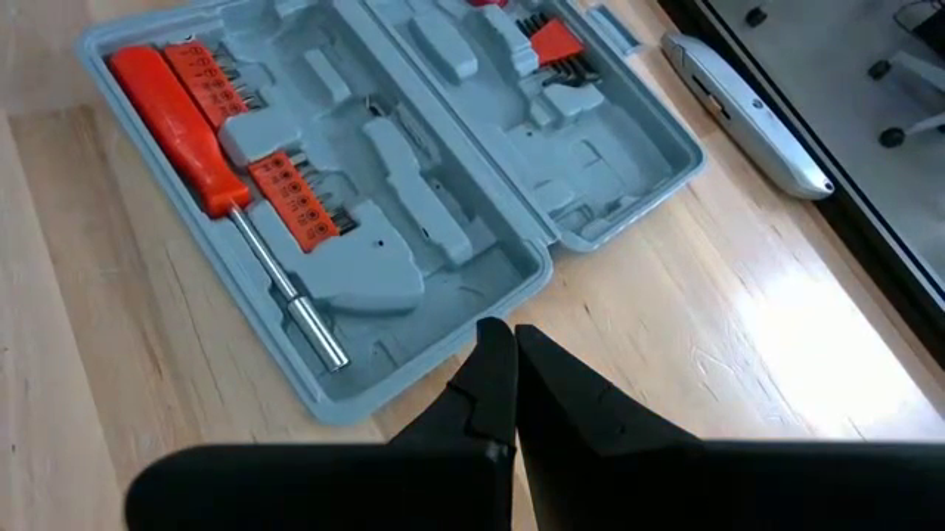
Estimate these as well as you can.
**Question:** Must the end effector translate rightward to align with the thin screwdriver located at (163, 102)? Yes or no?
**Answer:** No

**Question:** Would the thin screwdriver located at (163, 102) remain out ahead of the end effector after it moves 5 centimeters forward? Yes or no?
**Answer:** Yes

